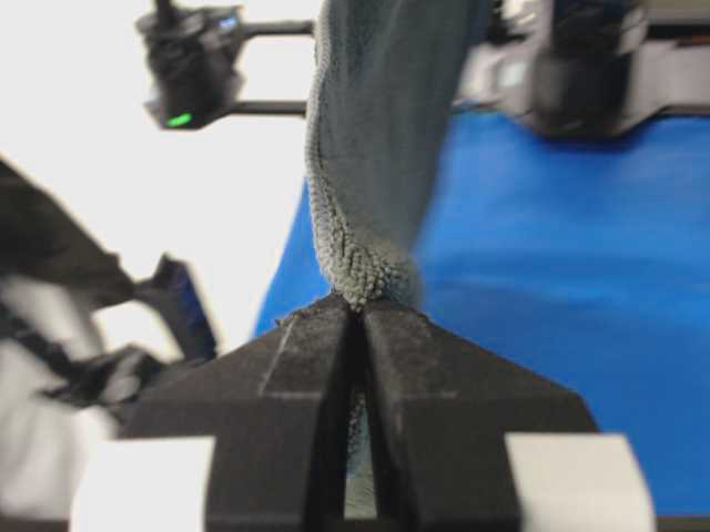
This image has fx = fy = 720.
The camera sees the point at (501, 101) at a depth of 86.7 centimetres.
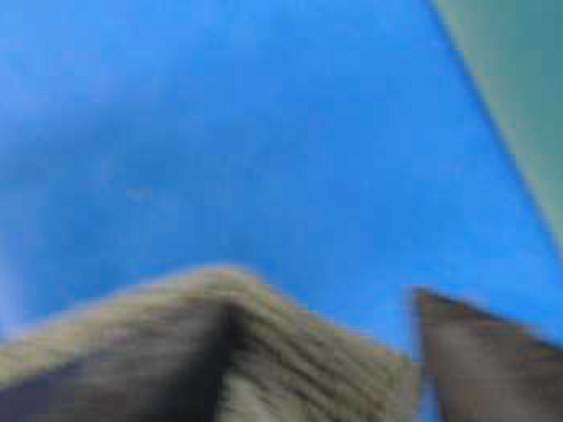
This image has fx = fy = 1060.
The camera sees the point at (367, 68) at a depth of 33.4 centimetres.
